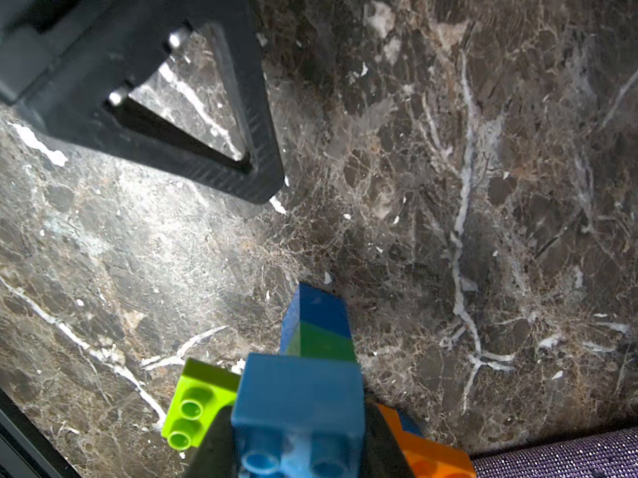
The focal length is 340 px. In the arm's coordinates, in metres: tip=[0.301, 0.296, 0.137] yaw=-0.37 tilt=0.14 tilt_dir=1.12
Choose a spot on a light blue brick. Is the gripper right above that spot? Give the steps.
Light blue brick: pixel (299, 419)
Spot straight below the gripper: (294, 421)
Gap right in the picture ≈ 0.001 m
Gap up in the picture ≈ 0.013 m
Picture right, in the arm's axes = (cos(yaw), sin(yaw)) = (cos(-0.37), sin(-0.37)) = (0.932, -0.362)
Picture up, in the arm's axes = (-sin(yaw), cos(yaw)) = (0.362, 0.932)
Move = gap right * picture right + gap up * picture up = 0.001 * (0.932, -0.362) + 0.013 * (0.362, 0.932) = (0.006, 0.012) m
New position = tip + move = (0.301, 0.296) + (0.006, 0.012) = (0.307, 0.308) m
Length of the move = sqrt(0.006^2 + 0.012^2) = 0.013 m
Lined up (within 0.02 m)? 0.013 < 0.02, so yes
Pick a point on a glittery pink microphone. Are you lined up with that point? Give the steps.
Glittery pink microphone: pixel (600, 463)
Spot straight below the gripper: (294, 421)
Gap right in the picture ≈ 0.213 m
Gap up in the picture ≈ -0.140 m
Picture right, in the arm's axes = (cos(yaw), sin(yaw)) = (cos(-0.37), sin(-0.37)) = (0.932, -0.362)
Picture up, in the arm's axes = (-sin(yaw), cos(yaw)) = (0.362, 0.932)
Move = gap right * picture right + gap up * picture up = 0.213 * (0.932, -0.362) + (-0.140) * (0.362, 0.932) = (0.148, -0.208) m
New position = tip + move = (0.301, 0.296) + (0.148, -0.208) = (0.449, 0.088) m
Length of the move = sqrt(0.148^2 + (-0.208)^2) = 0.255 m
Lined up (within 0.02 m)? 0.255 >= 0.02, so no
